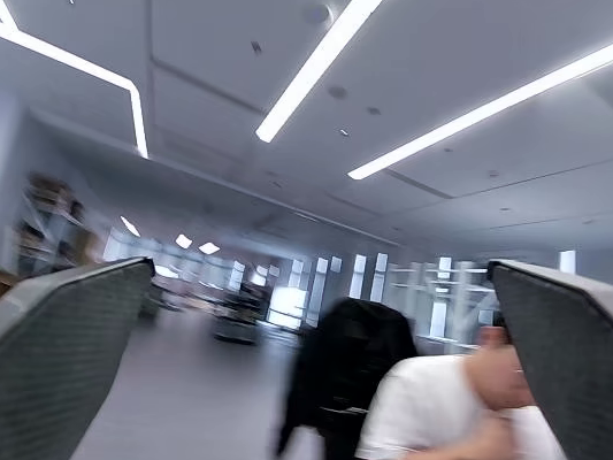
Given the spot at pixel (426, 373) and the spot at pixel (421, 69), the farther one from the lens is the spot at pixel (421, 69).
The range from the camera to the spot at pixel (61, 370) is 0.06 metres.
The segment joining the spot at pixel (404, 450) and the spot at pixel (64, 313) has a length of 0.82 metres.
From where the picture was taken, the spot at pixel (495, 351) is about 0.73 metres away.
